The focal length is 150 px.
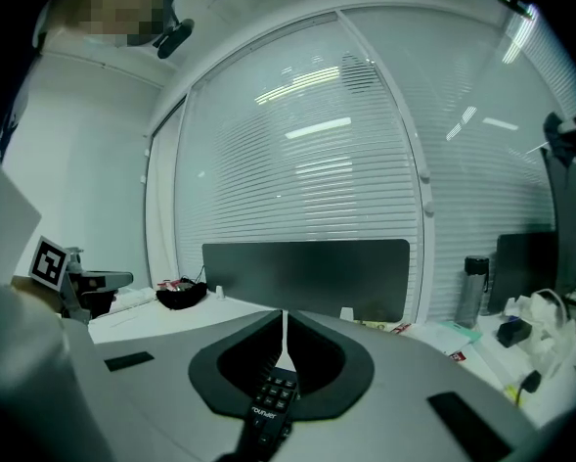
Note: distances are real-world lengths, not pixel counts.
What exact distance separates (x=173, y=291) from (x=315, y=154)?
0.852 metres

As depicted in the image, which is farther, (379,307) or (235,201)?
(235,201)

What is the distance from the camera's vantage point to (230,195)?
628 mm

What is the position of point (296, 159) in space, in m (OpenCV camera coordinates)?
(0.031, -0.252, 0.492)

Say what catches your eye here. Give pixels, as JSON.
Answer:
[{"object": "keyboard", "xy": [267, 399]}]

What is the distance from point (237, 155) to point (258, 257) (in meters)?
0.470

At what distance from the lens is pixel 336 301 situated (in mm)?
394

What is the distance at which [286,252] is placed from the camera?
0.458m

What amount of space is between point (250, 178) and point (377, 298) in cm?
60.6

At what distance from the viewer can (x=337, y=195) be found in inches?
17.08

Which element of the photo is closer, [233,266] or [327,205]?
[327,205]

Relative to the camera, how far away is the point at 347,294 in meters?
0.380

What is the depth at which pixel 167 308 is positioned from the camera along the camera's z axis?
0.467 meters

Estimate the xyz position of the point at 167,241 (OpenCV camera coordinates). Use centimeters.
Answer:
(-102.7, 8.0, 106.1)

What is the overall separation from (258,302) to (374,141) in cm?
67.7

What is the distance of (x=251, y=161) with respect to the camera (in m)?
0.579

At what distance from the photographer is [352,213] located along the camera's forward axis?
0.416m

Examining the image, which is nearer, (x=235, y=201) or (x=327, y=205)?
(x=327, y=205)
